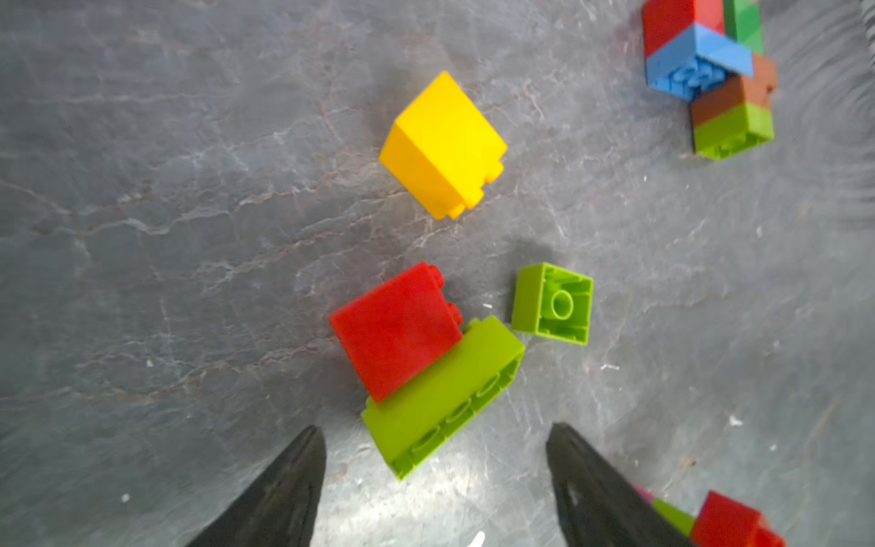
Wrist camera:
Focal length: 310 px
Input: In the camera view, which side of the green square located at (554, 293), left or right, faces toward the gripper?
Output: Left
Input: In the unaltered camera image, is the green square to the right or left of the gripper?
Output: Right
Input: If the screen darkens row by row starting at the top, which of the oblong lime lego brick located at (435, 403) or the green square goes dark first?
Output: The green square
